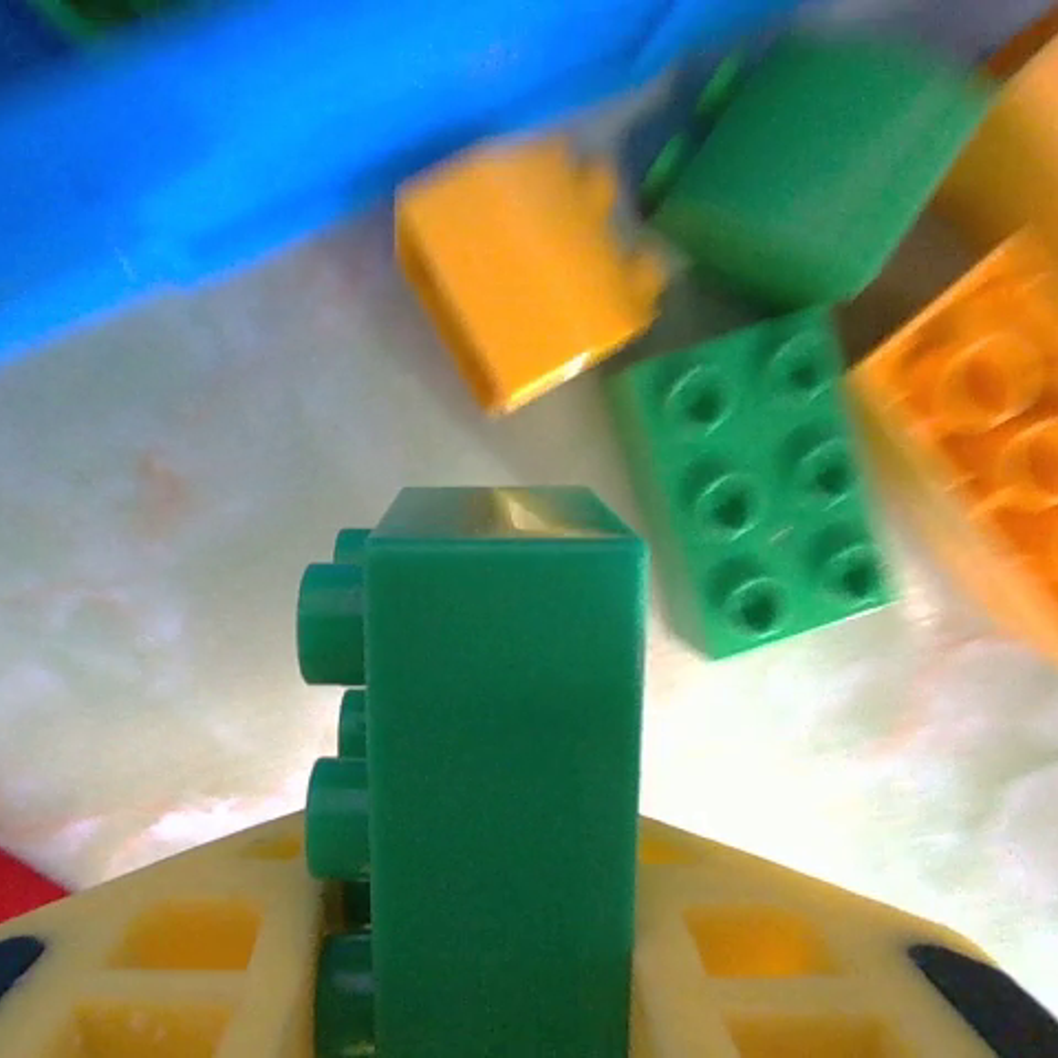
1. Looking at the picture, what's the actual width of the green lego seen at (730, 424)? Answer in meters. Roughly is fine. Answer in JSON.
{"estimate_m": 0.03}
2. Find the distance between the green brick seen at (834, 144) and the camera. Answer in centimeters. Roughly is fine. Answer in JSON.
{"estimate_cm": 12}
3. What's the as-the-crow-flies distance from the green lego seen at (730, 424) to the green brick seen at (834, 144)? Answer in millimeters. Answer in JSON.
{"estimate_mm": 41}
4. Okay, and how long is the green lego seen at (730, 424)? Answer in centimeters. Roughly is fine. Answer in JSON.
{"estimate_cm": 5}
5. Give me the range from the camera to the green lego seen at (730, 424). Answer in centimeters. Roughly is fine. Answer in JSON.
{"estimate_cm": 13}
